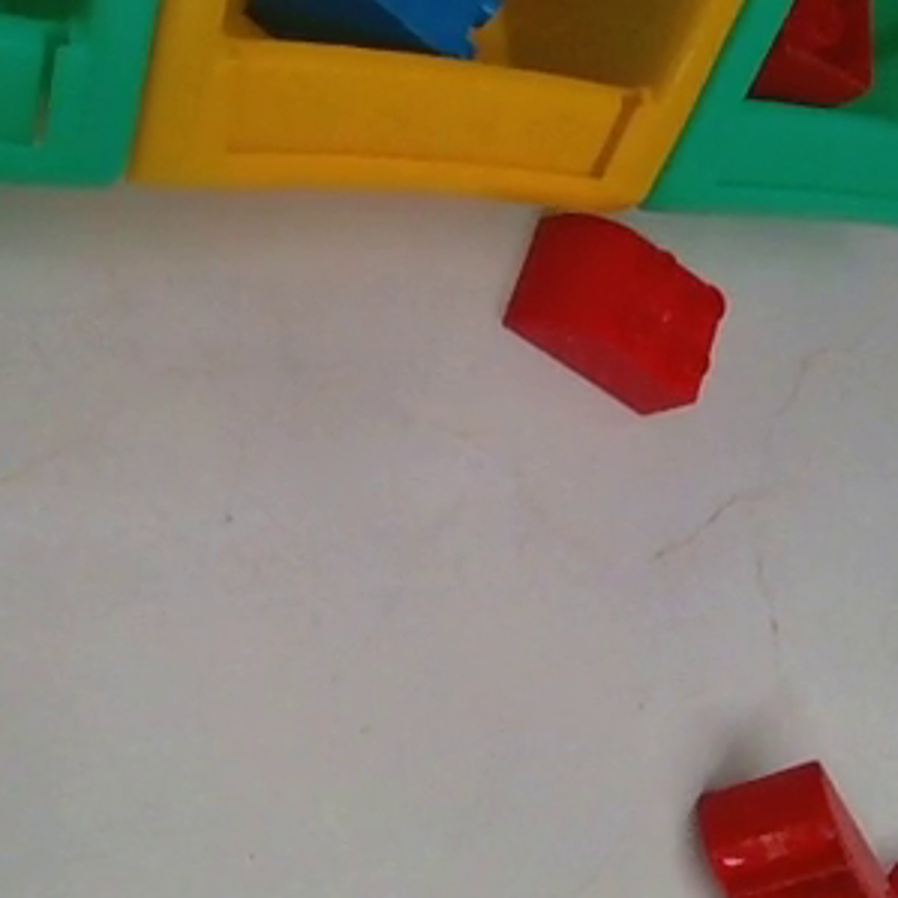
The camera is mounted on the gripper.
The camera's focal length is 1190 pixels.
(1) In the frame, is the single red brick near x=620, y=307 to the right or to the left of the orange bin near x=352, y=130?
a: right
b: left
Solution: a
(2) Is the single red brick near x=620, y=307 too wide to fit in the gripper, which opens to 5 centimetres?
a: Yes
b: No
Solution: b
(3) Tell me if the orange bin near x=352, y=130 is up or down from the single red brick near x=620, y=307 in this photo.
a: up
b: down
Solution: a
